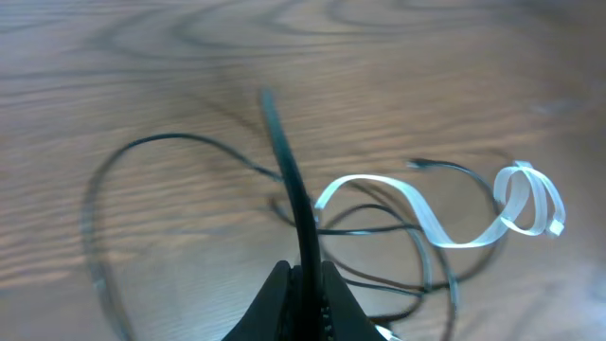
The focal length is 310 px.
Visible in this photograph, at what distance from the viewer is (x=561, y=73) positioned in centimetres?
46.9

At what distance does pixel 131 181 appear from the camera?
33.2 cm

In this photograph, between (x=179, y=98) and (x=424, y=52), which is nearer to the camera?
(x=179, y=98)

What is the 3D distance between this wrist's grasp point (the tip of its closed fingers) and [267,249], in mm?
255

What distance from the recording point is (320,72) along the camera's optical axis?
398 mm

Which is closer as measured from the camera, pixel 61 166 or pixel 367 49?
pixel 61 166

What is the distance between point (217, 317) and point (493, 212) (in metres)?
0.360

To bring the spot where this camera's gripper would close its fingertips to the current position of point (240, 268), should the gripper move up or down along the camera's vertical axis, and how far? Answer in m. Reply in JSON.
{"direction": "down", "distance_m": 0.072}

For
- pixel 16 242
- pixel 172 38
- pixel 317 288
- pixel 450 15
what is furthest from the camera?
pixel 450 15

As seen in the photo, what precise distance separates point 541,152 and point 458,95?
0.471 ft

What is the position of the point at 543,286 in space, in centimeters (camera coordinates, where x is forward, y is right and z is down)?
(38.8, 30.4, 14.8)

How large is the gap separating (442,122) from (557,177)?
184 millimetres

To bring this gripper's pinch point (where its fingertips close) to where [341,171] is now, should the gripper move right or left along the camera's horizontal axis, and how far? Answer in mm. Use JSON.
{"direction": "right", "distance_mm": 44}

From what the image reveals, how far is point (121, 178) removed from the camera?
13.00 inches

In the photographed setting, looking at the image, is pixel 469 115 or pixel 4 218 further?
pixel 469 115

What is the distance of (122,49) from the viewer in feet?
1.182

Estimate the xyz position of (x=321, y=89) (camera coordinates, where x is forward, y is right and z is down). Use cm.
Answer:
(39.3, 2.0, -10.4)

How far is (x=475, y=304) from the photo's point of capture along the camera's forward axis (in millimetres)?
368

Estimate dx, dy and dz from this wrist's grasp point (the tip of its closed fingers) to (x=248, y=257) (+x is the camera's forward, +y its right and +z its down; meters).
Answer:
(0.240, -0.061, 0.061)

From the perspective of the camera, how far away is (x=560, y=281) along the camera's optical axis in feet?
1.290

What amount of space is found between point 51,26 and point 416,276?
1.691 ft

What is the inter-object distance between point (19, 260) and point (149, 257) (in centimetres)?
11.9

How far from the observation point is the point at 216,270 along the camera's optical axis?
0.327m

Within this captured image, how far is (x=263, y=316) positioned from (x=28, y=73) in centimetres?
42.7

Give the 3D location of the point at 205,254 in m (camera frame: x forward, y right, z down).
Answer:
(0.329, -0.107, 0.089)

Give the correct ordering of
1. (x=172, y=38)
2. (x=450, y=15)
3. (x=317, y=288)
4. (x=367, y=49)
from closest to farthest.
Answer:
(x=317, y=288), (x=172, y=38), (x=367, y=49), (x=450, y=15)

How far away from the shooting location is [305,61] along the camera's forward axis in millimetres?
398
